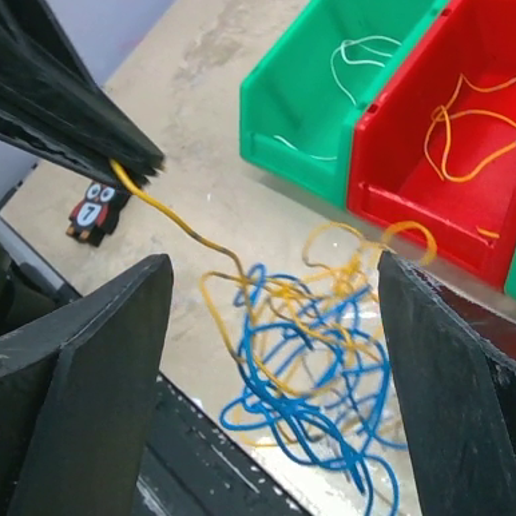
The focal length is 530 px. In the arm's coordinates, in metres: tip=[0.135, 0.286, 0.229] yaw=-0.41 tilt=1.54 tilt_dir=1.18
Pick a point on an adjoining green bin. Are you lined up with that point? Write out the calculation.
Adjoining green bin: pixel (297, 115)
Going straight down, the gripper lands at: (443, 435)
Offset right in the image ≈ -0.071 m
Offset up in the image ≈ 0.266 m
Image right, in the arm's axes = (cos(yaw), sin(yaw)) = (cos(-0.41), sin(-0.41)) = (0.917, -0.399)
Image up, in the arm's axes = (-sin(yaw), cos(yaw)) = (0.399, 0.917)
Move = offset right * image right + offset up * image up = -0.071 * (0.917, -0.399) + 0.266 * (0.399, 0.917) = (0.041, 0.272) m
Target = tip + move = (0.135, 0.286) + (0.041, 0.272) = (0.176, 0.558) m
Length of the move = sqrt(0.041^2 + 0.272^2) = 0.275 m
Lined up (within 0.02 m)? 0.275 >= 0.02, so no
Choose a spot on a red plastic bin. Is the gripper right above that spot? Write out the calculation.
Red plastic bin: pixel (496, 34)
Going straight down, the gripper lands at: (443, 435)
Offset right in the image ≈ 0.098 m
Offset up in the image ≈ 0.250 m
Image right, in the arm's axes = (cos(yaw), sin(yaw)) = (cos(-0.41), sin(-0.41)) = (0.917, -0.399)
Image up, in the arm's axes = (-sin(yaw), cos(yaw)) = (0.399, 0.917)
Move = offset right * image right + offset up * image up = 0.098 * (0.917, -0.399) + 0.250 * (0.399, 0.917) = (0.190, 0.190) m
Target = tip + move = (0.135, 0.286) + (0.190, 0.190) = (0.325, 0.476) m
Length of the move = sqrt(0.190^2 + 0.190^2) = 0.269 m
Lined up (within 0.02 m)? 0.269 >= 0.02, so no
